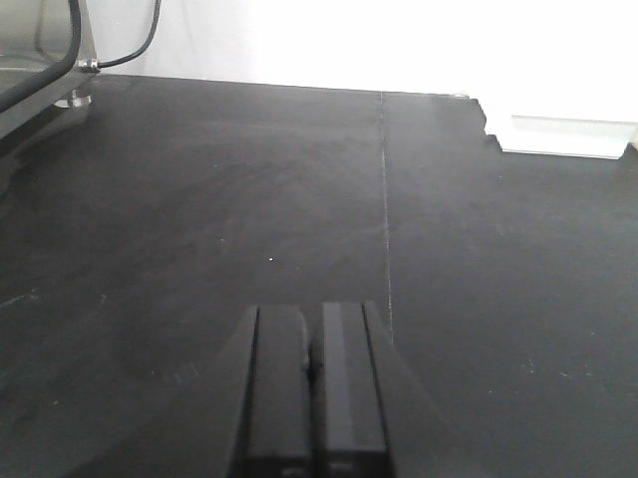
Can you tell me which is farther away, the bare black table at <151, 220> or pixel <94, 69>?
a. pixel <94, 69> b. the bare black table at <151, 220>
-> a.
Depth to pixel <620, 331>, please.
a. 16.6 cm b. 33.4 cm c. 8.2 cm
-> b.
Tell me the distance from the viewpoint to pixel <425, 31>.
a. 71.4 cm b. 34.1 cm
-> a.
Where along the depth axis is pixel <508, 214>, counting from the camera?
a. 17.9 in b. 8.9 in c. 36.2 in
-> a.
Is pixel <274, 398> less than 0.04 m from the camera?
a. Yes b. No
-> b.
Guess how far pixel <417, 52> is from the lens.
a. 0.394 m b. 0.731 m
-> b.
